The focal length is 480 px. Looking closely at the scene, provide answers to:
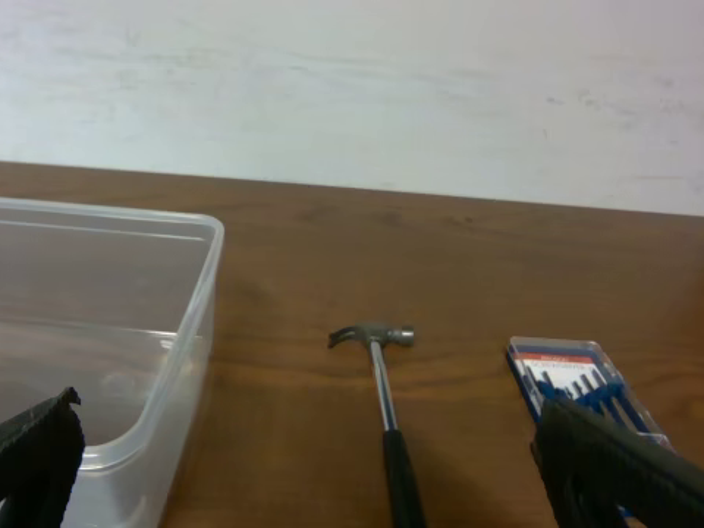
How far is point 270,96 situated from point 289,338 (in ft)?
1.03

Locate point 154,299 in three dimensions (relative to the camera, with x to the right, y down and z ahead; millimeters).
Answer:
(-142, 26, 329)

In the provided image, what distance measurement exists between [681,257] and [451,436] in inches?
16.17

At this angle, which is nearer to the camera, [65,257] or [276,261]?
[65,257]

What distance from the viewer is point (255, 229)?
0.50 meters

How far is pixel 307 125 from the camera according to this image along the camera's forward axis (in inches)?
22.24

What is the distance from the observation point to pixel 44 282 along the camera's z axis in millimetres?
322

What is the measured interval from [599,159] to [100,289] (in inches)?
23.04

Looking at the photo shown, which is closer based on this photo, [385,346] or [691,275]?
[385,346]

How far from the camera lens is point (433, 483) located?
277 millimetres

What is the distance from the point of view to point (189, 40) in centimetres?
50.6

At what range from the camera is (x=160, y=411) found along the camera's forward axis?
180mm

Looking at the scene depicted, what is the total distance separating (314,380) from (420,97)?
0.37 m

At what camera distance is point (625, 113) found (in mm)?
591

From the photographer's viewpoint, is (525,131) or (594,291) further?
(525,131)

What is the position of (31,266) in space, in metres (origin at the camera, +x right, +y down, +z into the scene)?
(-0.227, 0.002, 0.314)

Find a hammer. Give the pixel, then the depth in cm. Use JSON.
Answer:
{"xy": [385, 404], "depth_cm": 32.0}

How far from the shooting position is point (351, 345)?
1.203ft
